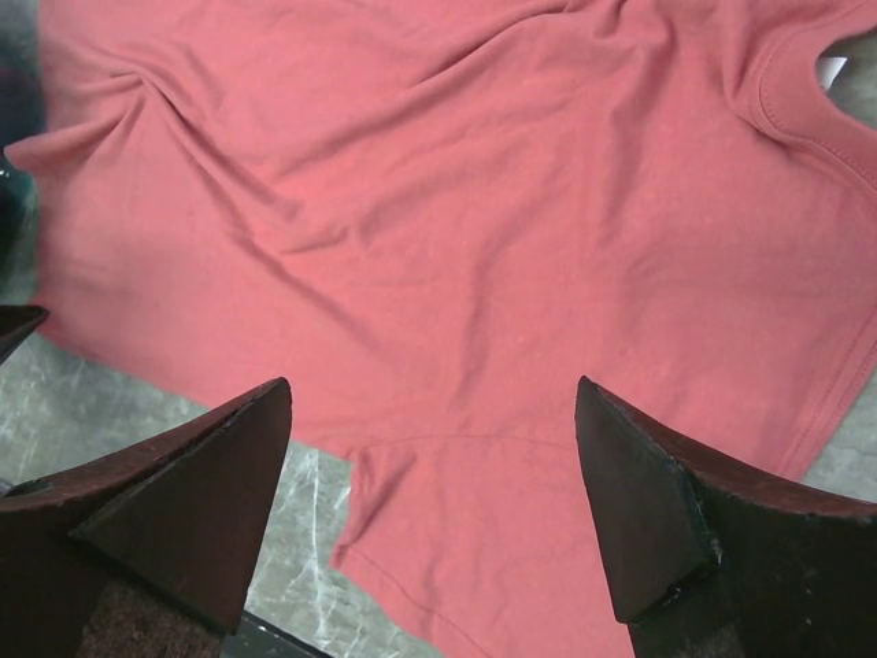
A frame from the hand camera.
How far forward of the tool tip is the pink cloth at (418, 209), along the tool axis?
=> 18.0 centimeters
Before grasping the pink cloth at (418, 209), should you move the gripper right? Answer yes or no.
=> No
